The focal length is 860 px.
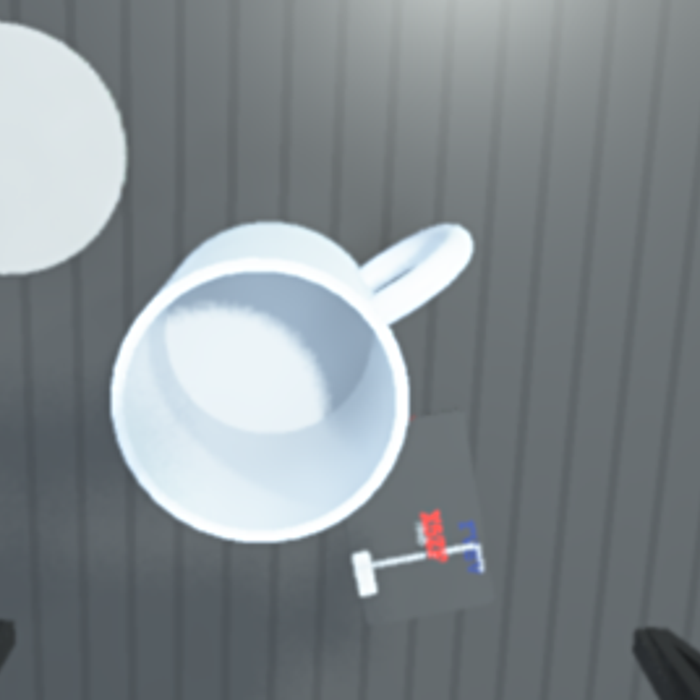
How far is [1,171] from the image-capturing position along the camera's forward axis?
30.4cm

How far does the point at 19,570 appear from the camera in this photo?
0.349 m

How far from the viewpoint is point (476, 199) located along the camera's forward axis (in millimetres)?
322

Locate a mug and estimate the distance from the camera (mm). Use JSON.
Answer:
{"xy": [272, 377], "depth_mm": 330}

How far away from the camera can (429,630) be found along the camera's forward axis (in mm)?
367

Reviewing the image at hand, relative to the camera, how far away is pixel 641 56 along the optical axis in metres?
0.312

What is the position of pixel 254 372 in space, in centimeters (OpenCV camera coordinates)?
(-3.7, 0.8, 32.9)

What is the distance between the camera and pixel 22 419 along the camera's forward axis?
1.092ft

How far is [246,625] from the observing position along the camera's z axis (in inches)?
14.24

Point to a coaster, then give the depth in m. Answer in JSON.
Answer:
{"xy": [1, 147], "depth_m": 0.302}

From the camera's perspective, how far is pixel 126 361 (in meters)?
0.241

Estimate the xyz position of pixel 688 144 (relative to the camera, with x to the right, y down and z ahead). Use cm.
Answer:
(12.5, -7.7, 32.1)
